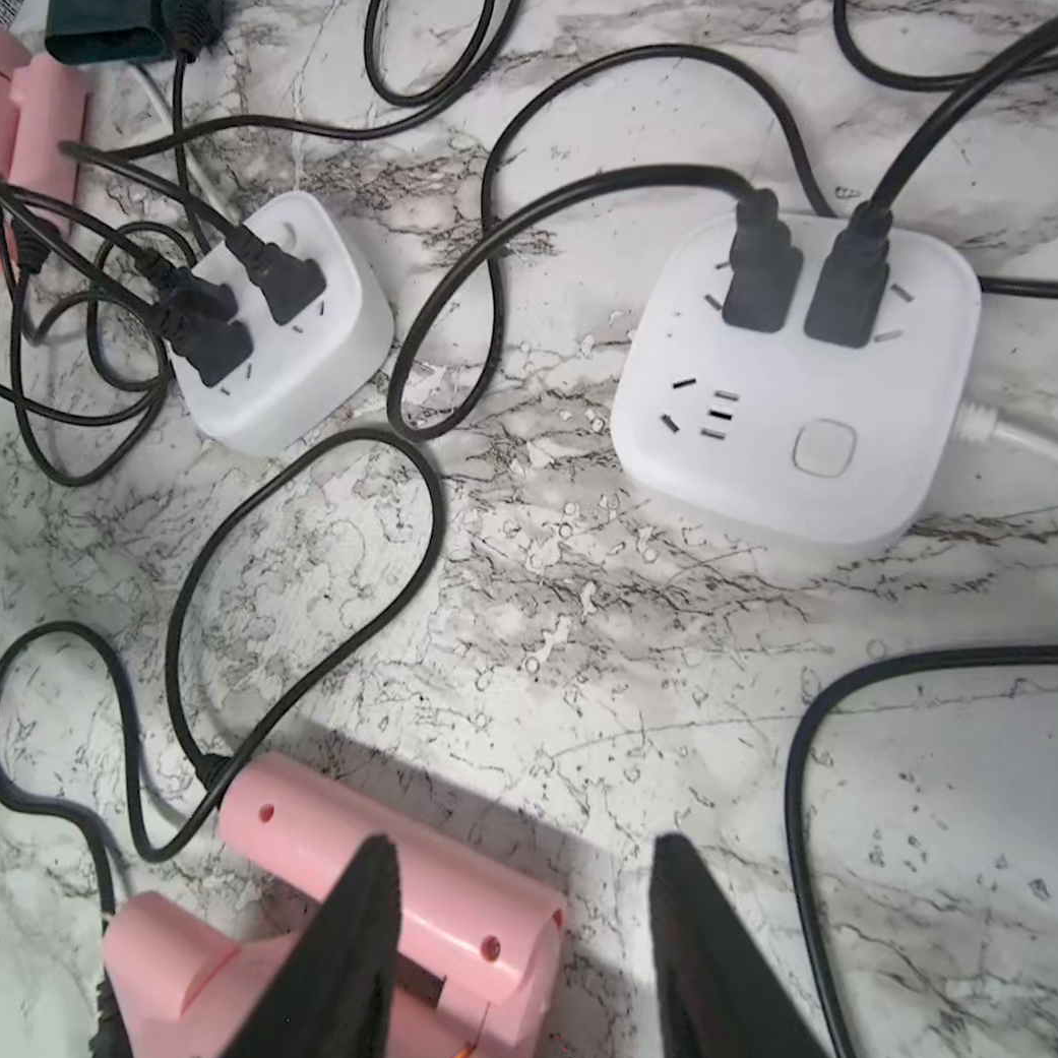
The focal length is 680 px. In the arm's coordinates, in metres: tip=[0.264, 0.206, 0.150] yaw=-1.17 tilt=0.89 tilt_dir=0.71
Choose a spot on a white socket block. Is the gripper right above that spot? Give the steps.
White socket block: at (317, 356)
Spot straight below the gripper: (685, 825)
Error right in the image ≈ -0.135 m
Error up in the image ≈ 0.167 m
Image right, in the arm's axes = (cos(yaw), sin(yaw)) = (cos(-1.17), sin(-1.17)) = (0.390, -0.921)
Image up, in the arm's axes = (-sin(yaw), cos(yaw)) = (0.921, 0.390)
Move = error right × image right + error up × image up = -0.135 × (0.390, -0.921) + 0.167 × (0.921, 0.390) = (0.101, 0.189) m
Target = tip + move = (0.264, 0.206) + (0.101, 0.189) = (0.365, 0.395) m
Distance to move = √(0.101² + 0.189²) = 0.214 m
Lined up (within 0.02 m)? 0.214 ≥ 0.02, so no
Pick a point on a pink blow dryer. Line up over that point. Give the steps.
Pink blow dryer: at (480, 915)
Spot straight below the gripper: (685, 825)
Error right in the image ≈ -0.056 m
Error up in the image ≈ -0.022 m
Image right, in the arm's axes = (cos(yaw), sin(yaw)) = (cos(-1.17), sin(-1.17)) = (0.390, -0.921)
Image up, in the arm's axes = (-sin(yaw), cos(yaw)) = (0.921, 0.390)
Move = error right × image right + error up × image up = -0.056 × (0.390, -0.921) + (-0.022) × (0.921, 0.390) = (-0.042, 0.043) m
Target = tip + move = (0.264, 0.206) + (-0.042, 0.043) = (0.222, 0.249) m
Distance to move = √((-0.042)² + 0.043²) = 0.060 m
Already lined up (within 0.02 m)? 0.060 ≥ 0.02, so no
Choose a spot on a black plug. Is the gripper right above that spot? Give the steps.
Black plug: at (852, 285)
Spot straight below the gripper: (685, 825)
Error right in the image ≈ 0.066 m
Error up in the image ≈ 0.136 m
Image right, in the arm's axes = (cos(yaw), sin(yaw)) = (cos(-1.17), sin(-1.17)) = (0.390, -0.921)
Image up, in the arm's axes = (-sin(yaw), cos(yaw)) = (0.921, 0.390)
Move = error right × image right + error up × image up = 0.066 × (0.390, -0.921) + 0.136 × (0.921, 0.390) = (0.151, -0.008) m
Target = tip + move = (0.264, 0.206) + (0.151, -0.008) = (0.415, 0.198) m
Distance to move = √(0.151² + (-0.008)²) = 0.151 m
Lined up (within 0.02 m)? 0.151 ≥ 0.02, so no
